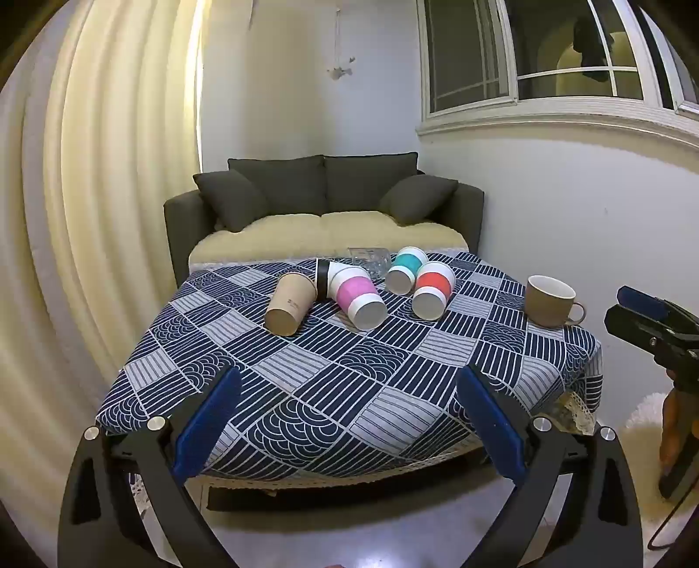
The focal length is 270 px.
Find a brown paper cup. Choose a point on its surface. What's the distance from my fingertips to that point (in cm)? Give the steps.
Where the fingertips would meet: at (349, 362), depth ≈ 13.1 cm
Brown paper cup: at (295, 294), depth ≈ 39.2 cm
Forward = object depth − fingertip depth = 39.2 − 13.1 = 26.1 cm
Right of the fingertips ≈ -8.1 cm
Down from the fingertips ≈ -3.1 cm
Distance = √(forward² + right² + down²) = √(26.1² + (-8.1)² + (-3.1)²) = 27.5 cm
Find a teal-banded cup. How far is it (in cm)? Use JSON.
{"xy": [401, 277], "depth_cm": 48.6}
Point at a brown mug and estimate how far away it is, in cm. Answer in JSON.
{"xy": [549, 298], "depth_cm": 35.7}
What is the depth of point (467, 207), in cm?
104.8
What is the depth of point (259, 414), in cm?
25.0
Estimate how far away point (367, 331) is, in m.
0.402
